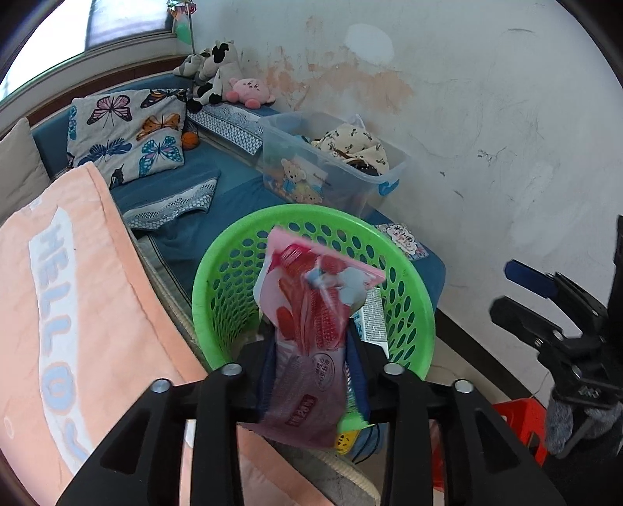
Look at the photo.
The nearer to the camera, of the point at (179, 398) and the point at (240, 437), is the point at (179, 398).
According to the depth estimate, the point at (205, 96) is 86 centimetres from the camera.
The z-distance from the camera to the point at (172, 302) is 20 centimetres.
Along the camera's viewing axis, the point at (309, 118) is 86 centimetres out.
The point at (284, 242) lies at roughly 13 centimetres from the camera.
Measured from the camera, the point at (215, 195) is 75 centimetres away.
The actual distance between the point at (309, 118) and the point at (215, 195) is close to 48 centimetres.
